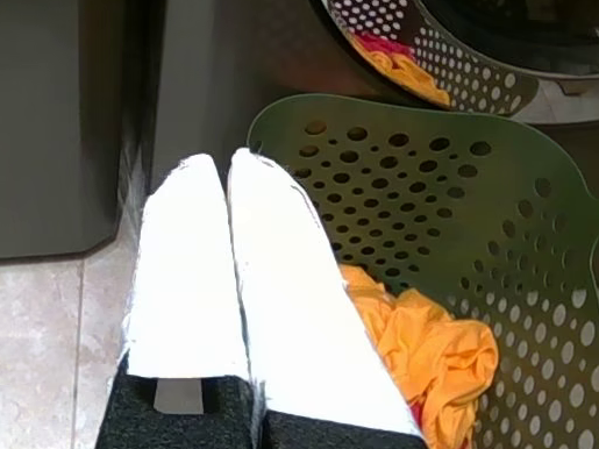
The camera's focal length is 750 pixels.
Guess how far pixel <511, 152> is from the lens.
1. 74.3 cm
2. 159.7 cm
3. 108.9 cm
1
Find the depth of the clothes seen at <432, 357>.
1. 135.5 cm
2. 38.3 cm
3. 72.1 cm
3
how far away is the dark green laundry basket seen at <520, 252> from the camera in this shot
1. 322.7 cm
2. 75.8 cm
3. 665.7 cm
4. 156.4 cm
2
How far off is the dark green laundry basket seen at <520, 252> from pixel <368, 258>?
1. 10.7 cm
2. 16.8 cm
2
